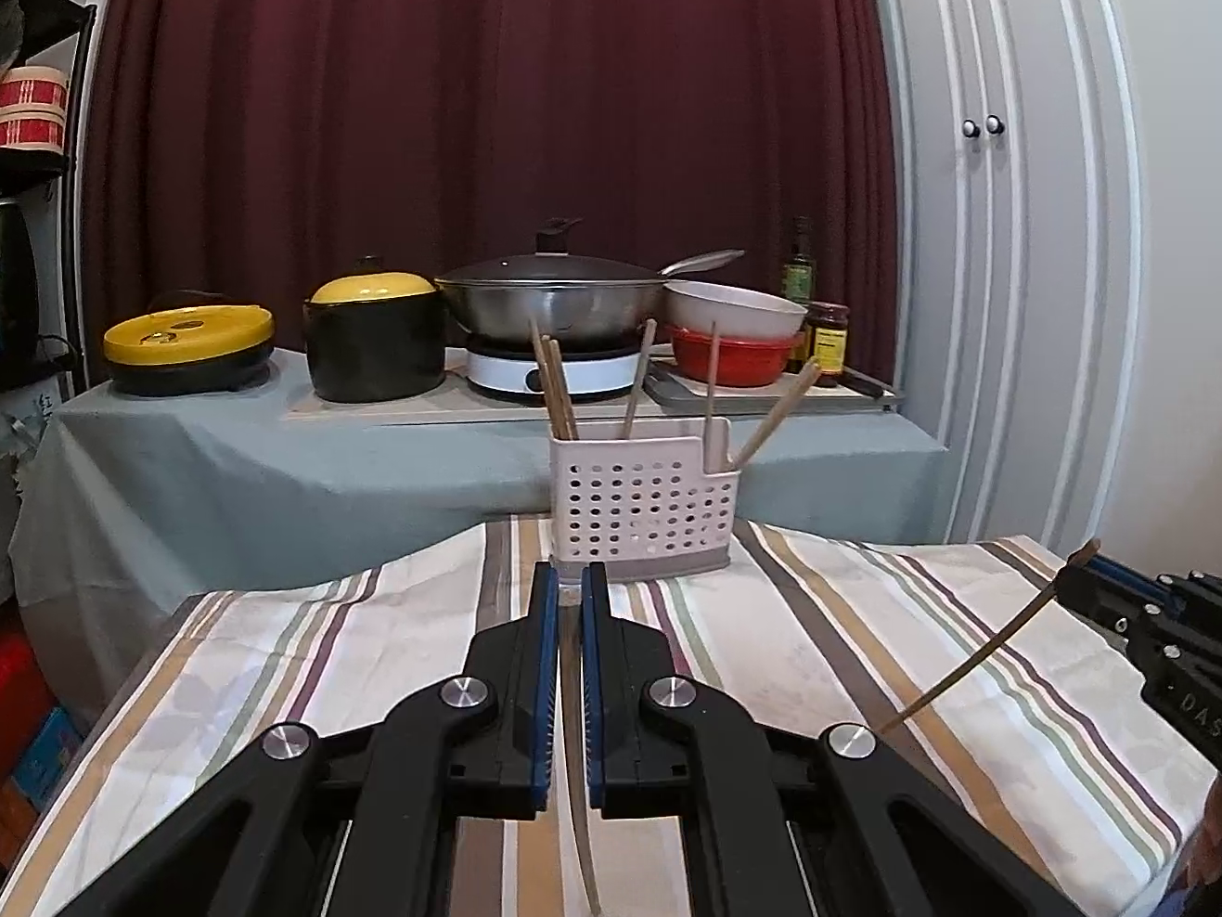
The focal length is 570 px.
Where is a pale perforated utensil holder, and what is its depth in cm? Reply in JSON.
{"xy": [639, 504], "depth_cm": 53.2}
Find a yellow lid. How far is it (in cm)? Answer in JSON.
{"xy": [196, 332], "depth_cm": 69.3}
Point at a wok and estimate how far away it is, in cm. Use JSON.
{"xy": [587, 303], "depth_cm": 67.5}
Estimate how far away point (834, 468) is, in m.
0.693
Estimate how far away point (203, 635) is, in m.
0.422
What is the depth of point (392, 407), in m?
0.744
